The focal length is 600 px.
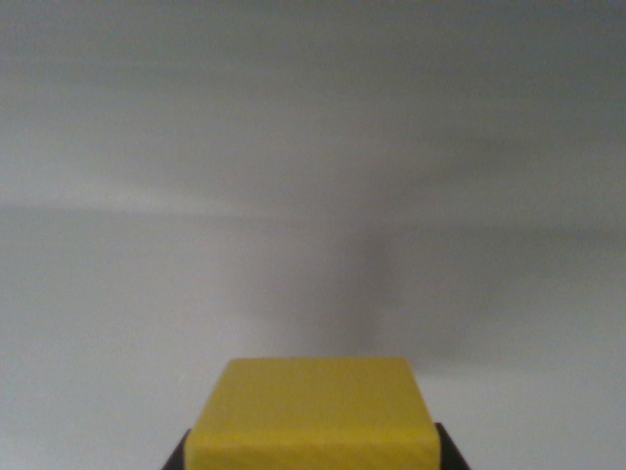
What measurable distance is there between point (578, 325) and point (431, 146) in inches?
2.72

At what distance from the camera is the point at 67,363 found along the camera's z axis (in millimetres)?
184

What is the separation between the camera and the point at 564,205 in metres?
0.17

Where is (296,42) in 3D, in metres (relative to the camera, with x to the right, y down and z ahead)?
(-0.006, -0.055, 0.166)

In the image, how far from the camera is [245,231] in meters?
0.18

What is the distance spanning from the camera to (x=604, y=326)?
178mm

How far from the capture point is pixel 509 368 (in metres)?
0.18

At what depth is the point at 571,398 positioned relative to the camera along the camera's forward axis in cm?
18.2

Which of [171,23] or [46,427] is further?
[46,427]

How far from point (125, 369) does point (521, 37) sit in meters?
0.15

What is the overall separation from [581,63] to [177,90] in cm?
11.2

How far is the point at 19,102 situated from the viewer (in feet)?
0.56

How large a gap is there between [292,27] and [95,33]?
0.06 m

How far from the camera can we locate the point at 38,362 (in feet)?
0.60

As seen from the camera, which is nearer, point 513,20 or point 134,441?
point 513,20

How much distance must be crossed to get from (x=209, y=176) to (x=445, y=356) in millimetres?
88

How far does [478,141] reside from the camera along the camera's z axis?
0.17 metres

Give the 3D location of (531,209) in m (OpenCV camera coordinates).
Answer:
(0.062, -0.009, 0.173)

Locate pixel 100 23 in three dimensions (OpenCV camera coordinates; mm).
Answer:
(-60, -60, 167)

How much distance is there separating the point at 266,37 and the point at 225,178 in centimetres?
4.1
